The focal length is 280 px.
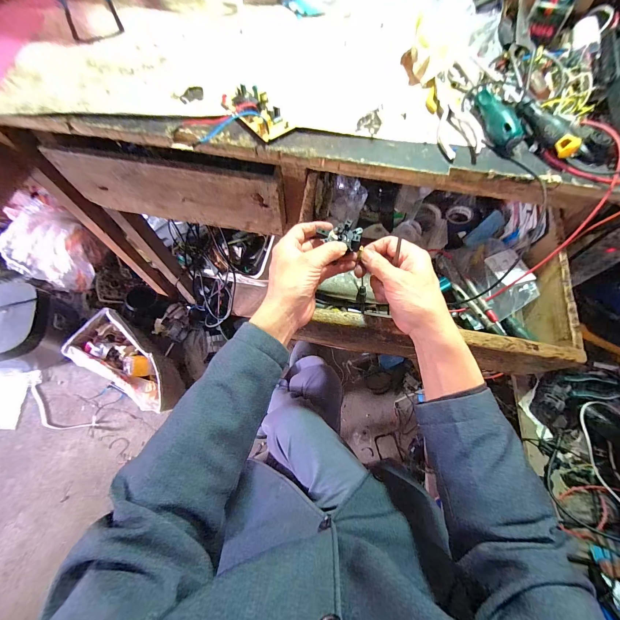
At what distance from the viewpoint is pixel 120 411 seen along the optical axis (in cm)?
98.1

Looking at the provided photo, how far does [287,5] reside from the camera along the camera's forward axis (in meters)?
0.483

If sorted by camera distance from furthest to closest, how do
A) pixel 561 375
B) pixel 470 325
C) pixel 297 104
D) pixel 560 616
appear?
1. pixel 561 375
2. pixel 470 325
3. pixel 297 104
4. pixel 560 616

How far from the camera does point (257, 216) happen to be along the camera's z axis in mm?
505

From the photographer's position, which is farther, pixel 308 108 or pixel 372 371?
pixel 372 371

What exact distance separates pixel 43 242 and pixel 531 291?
1378 mm

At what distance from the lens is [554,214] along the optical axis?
42.1 cm

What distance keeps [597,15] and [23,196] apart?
1.608m

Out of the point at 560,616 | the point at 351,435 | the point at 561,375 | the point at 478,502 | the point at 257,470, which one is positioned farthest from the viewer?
the point at 351,435

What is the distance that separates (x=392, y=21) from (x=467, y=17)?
4.35 inches

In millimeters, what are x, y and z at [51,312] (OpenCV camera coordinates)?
(-873, 8, 933)

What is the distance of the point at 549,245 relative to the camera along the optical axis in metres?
0.422

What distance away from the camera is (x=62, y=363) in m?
1.020

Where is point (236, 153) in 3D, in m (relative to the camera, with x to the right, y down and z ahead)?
(-0.096, -0.206, 0.364)

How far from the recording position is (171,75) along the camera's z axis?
40.4 cm

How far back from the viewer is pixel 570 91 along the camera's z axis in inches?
15.79

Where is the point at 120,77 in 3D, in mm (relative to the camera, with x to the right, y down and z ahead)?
(-273, -335, 398)

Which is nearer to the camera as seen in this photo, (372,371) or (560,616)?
(560,616)

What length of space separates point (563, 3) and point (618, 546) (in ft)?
2.762

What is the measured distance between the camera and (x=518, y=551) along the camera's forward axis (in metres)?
0.250

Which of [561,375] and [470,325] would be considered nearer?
[470,325]

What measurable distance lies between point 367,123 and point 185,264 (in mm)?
760

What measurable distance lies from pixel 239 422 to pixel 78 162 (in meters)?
0.512
